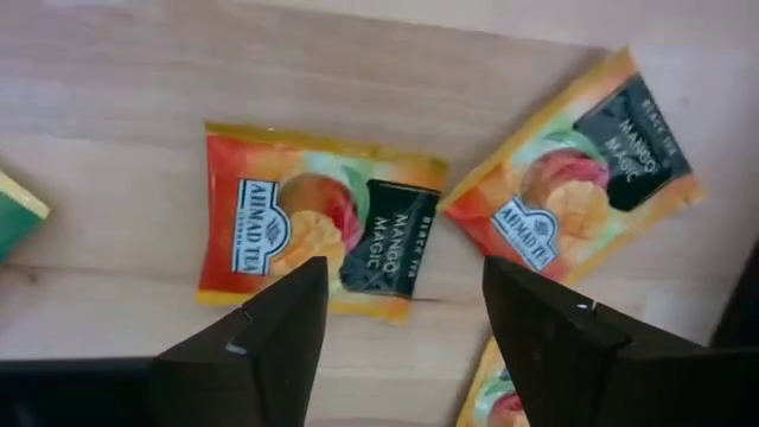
Query: remaining TCP advance to the orange mango sachet at column 317, row 223?
Result: 0.9 inches
Query: Could you work out how far sideways the hand must move to line up with the orange mango sachet at column 317, row 223?
Result: 1.2 inches to the left
